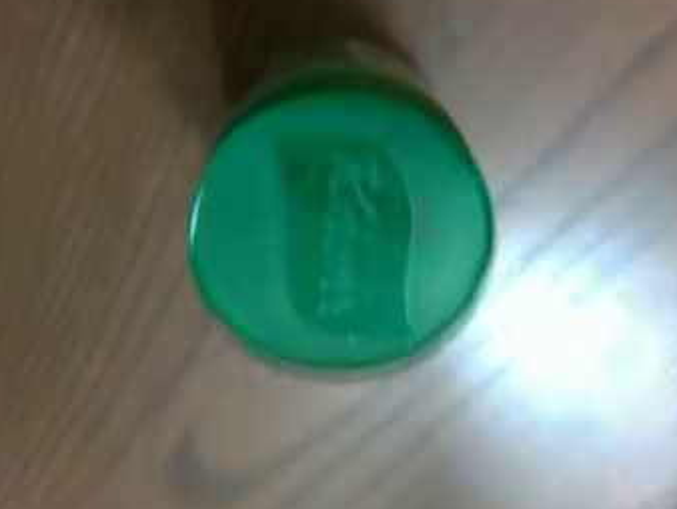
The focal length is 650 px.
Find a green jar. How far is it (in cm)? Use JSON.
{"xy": [343, 235], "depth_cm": 13.5}
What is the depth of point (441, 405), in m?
0.254
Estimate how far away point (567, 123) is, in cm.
20.9
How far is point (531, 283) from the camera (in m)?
0.232
